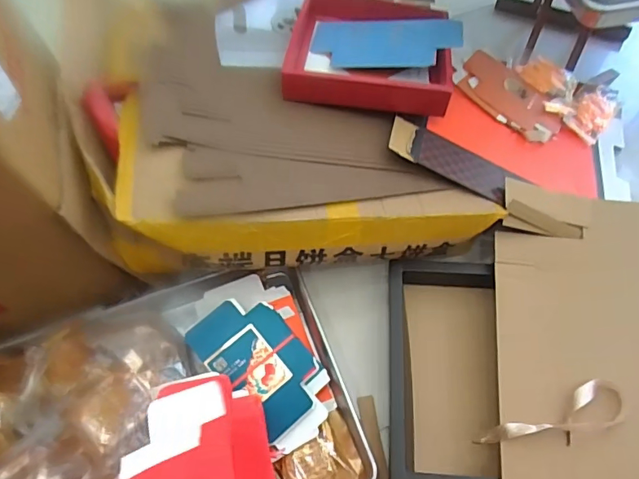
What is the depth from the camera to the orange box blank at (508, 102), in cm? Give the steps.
Edges: (464, 63), (555, 135)
Actual size parallel to the image plane ≈ 23.6 cm
Size in the image = sqrt((555 - 464)^2 + (135 - 63)^2) = 116 px
Focal length ≈ 480 px
Depth = focal length * actual size / size in the image = 480 * 23.6 / 116 = 97.7 cm
